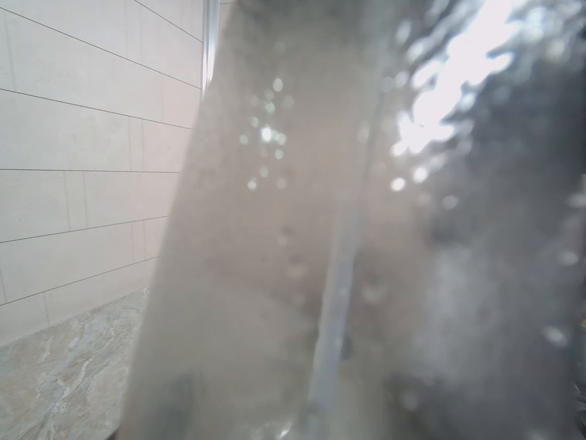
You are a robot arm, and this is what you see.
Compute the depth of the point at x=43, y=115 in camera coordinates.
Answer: Approximately 0.503 metres.
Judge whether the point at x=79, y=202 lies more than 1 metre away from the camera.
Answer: No.
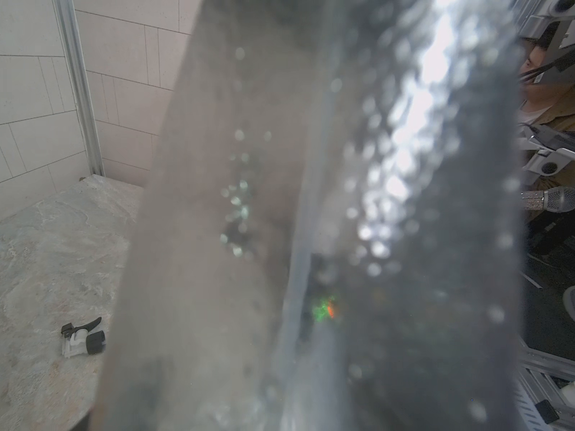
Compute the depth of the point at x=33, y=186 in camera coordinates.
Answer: Approximately 0.580 metres.
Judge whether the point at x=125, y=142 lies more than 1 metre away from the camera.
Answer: No.
